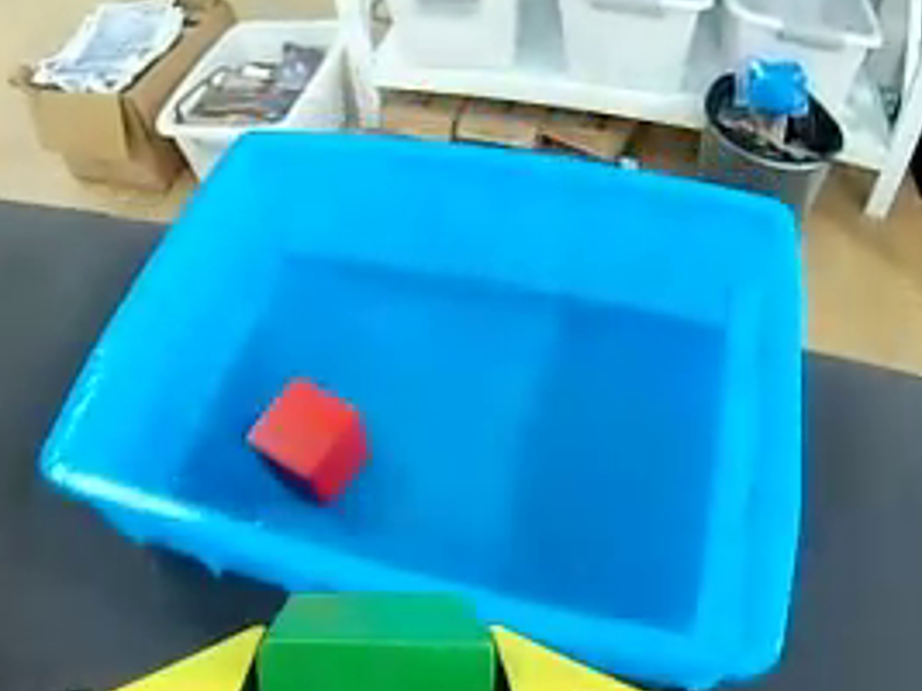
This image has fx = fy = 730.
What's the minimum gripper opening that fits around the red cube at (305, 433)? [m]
0.039 m
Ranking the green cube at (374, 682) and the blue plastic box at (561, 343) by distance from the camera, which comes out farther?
the blue plastic box
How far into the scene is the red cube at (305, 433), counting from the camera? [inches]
9.9 in
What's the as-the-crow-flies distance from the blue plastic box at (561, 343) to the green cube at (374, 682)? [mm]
216 mm
